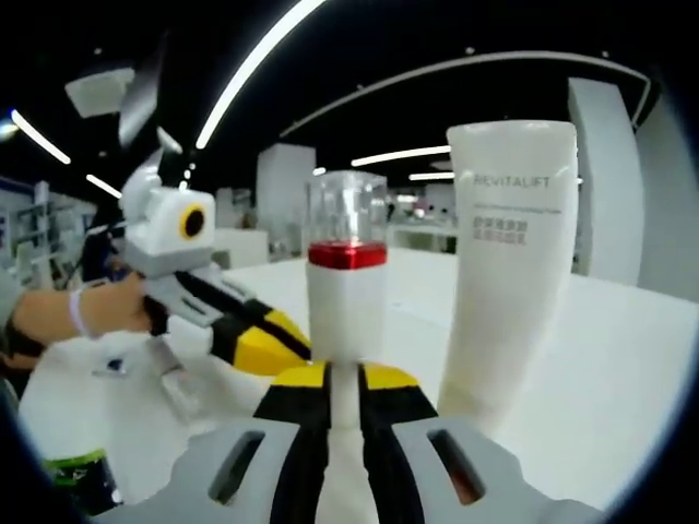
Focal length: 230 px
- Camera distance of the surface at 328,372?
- Maybe 9.7 centimetres.
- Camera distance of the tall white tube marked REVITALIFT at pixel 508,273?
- Maybe 6.9 centimetres.
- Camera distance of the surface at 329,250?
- Maybe 10.3 centimetres.
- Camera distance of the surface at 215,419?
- Maybe 12.6 centimetres.
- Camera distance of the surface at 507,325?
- Maybe 7.0 centimetres.
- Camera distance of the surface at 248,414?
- Maybe 13.9 centimetres.
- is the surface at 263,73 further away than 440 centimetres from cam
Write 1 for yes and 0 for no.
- 0
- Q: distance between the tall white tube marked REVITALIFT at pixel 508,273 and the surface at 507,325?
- Roughly 2.0 centimetres.
